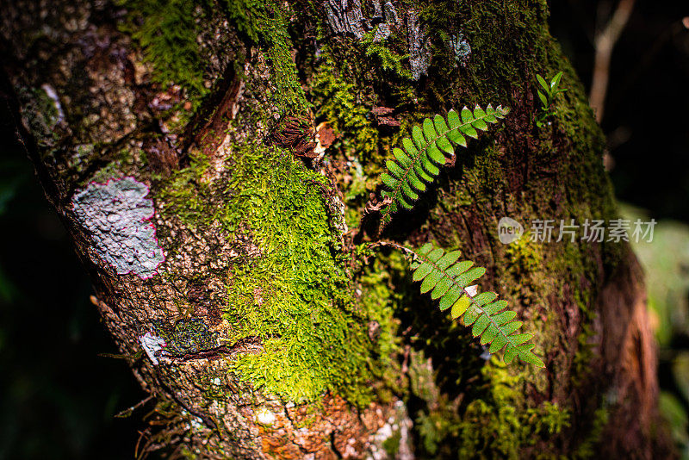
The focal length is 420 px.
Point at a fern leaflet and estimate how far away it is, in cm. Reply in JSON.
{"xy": [471, 305], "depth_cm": 21.4}
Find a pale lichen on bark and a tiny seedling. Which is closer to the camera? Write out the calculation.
Pale lichen on bark: at (121, 225), depth ≈ 17.9 cm
Tiny seedling: at (547, 96), depth ≈ 22.8 cm
Compare the depths: 17.9 < 22.8
Answer: pale lichen on bark
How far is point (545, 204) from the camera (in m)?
0.244
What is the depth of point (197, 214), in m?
0.187
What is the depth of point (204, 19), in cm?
17.5
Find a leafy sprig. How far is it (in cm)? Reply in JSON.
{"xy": [431, 154], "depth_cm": 20.4}
